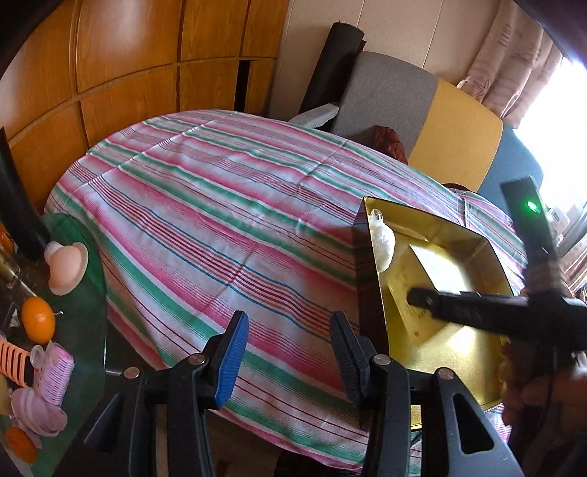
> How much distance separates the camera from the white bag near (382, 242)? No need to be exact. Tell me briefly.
Somewhere near 9 inches.
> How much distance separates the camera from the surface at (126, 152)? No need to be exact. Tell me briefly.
Somewhere near 14 inches.
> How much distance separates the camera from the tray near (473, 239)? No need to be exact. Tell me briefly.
Somewhere near 12 inches.
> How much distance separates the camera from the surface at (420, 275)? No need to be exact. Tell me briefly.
Somewhere near 8 inches.
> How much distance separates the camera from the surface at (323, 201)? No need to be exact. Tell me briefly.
Somewhere near 13 inches.
